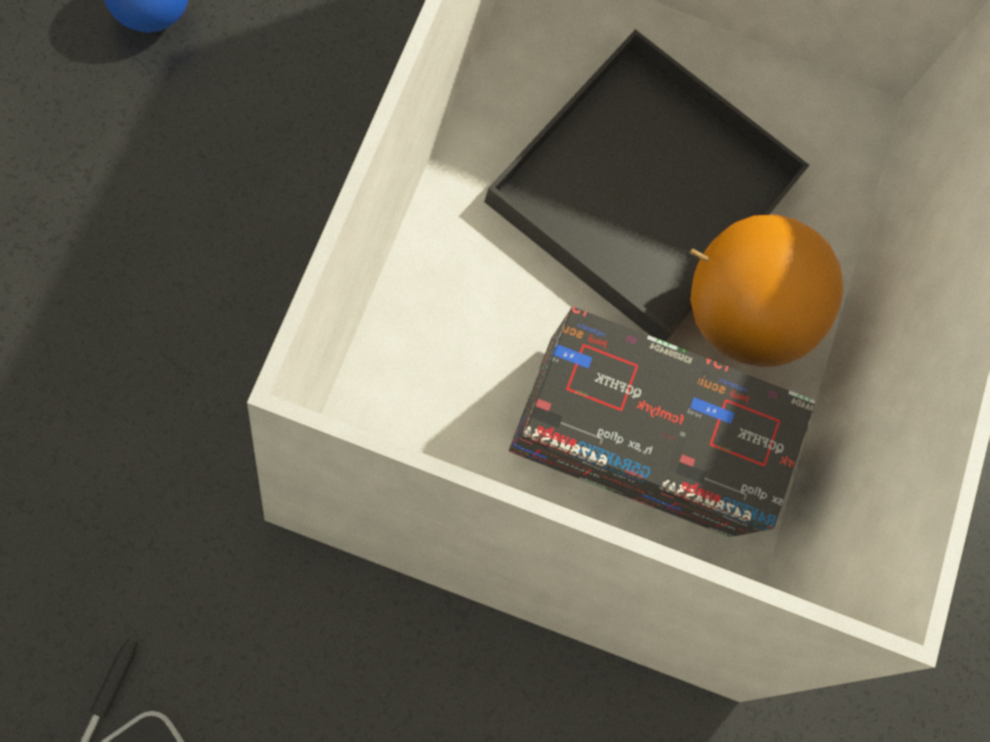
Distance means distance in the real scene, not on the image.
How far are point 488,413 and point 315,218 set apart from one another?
0.473ft

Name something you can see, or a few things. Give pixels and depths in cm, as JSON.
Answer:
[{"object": "tray", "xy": [642, 182], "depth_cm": 74.7}]

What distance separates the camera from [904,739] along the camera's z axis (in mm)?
679

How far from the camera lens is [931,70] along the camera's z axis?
0.752 metres

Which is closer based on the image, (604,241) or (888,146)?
(604,241)

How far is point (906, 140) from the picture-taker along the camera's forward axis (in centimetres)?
74.7

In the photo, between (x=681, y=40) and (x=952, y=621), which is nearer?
(x=952, y=621)

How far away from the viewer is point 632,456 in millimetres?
622

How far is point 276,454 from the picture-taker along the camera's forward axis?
20.42 inches

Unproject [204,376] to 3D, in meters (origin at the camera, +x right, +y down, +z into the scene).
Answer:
(-0.152, 0.003, 0.685)

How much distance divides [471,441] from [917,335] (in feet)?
0.757

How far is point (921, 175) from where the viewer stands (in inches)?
27.20

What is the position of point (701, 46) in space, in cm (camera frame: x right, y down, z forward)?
(12.3, -19.3, 78.3)

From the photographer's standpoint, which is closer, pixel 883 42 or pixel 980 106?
pixel 980 106

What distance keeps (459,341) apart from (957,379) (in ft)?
0.890

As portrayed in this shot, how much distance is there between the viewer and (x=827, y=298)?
0.656 meters

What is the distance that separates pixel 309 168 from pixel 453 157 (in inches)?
3.17

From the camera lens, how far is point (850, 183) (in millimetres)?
769
